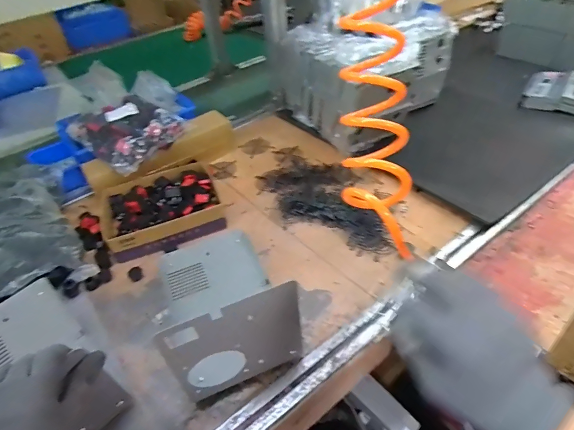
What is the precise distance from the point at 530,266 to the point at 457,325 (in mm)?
434

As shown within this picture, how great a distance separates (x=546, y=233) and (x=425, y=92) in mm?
446

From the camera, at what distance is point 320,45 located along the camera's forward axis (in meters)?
0.865

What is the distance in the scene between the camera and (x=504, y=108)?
93.2 centimetres

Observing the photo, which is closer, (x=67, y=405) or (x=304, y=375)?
(x=67, y=405)

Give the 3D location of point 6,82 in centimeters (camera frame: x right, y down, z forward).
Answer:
(-90.1, -42.4, 121.8)

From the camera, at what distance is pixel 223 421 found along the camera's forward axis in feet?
1.536

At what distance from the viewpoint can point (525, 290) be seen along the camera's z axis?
0.571 metres

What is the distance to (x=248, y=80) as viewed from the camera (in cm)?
130.9

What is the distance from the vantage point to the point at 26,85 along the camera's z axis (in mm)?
1301

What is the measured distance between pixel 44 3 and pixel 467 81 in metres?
0.998

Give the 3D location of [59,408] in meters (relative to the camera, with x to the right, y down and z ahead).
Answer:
(-0.200, 0.171, 0.331)

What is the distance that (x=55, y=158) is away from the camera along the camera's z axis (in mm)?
904

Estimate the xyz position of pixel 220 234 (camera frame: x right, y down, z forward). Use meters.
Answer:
(-0.124, 0.035, 0.699)

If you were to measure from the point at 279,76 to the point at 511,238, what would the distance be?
29.19 inches

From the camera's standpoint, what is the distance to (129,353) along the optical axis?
1.803 ft

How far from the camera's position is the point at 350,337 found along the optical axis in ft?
1.749

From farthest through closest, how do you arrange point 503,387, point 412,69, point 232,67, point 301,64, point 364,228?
point 232,67
point 301,64
point 412,69
point 364,228
point 503,387

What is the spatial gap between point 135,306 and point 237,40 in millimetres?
1057

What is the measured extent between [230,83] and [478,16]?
36.50 inches

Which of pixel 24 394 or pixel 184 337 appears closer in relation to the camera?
pixel 24 394

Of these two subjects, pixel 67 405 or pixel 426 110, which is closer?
pixel 67 405

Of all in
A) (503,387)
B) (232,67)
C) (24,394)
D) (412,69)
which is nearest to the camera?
(503,387)
